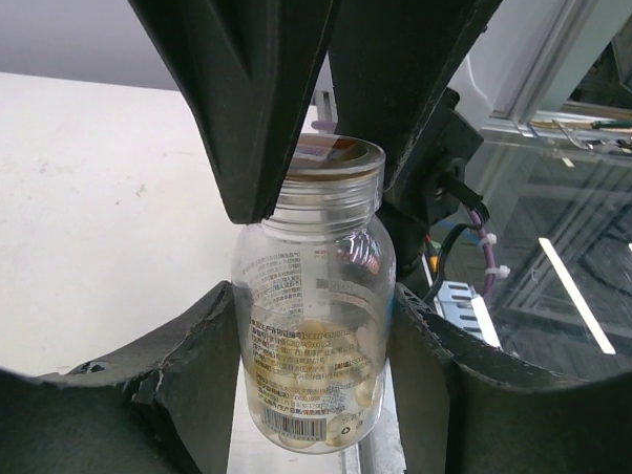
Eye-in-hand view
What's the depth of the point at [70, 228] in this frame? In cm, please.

33

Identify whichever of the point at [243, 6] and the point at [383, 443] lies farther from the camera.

point at [383, 443]

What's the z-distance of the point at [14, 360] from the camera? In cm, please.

25

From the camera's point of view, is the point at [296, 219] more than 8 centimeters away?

yes

